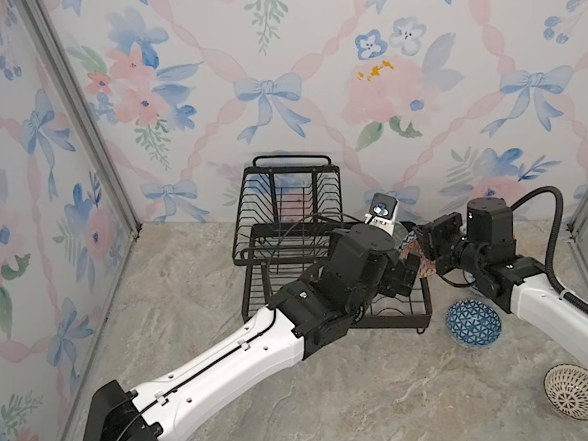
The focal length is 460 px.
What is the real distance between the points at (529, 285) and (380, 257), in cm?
22.7
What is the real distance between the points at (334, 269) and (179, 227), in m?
0.792
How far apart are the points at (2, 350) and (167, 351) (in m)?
0.312
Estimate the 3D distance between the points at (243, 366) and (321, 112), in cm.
70.2
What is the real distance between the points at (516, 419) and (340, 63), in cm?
78.3
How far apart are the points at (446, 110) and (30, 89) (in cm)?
82.5
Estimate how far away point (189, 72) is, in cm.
94.6
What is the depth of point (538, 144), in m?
1.070
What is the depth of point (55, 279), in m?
0.915
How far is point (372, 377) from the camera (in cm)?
96.1
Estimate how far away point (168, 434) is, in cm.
43.1
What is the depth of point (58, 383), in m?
0.934
